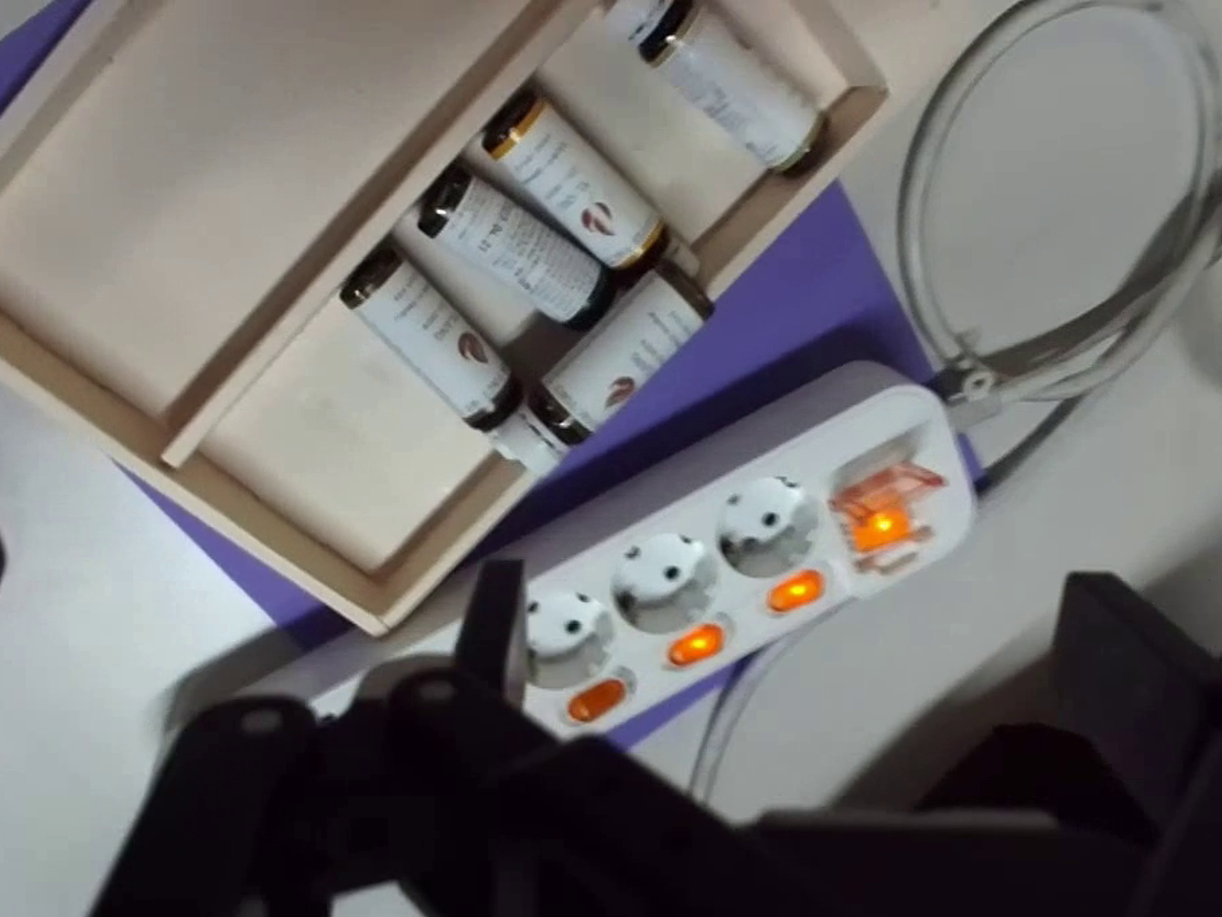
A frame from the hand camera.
### how long the bottle at column 483, row 226 is? Measure in centimeters. Roughly is fine. Don't use digits.
seven centimetres

### Is the breadth of the bottle at column 483, row 226 smaller than 1 centimetre?
nope

### the depth at the power strip? Measure in centimeters. Roughly is fine. Don't use digits.
thirty-five centimetres

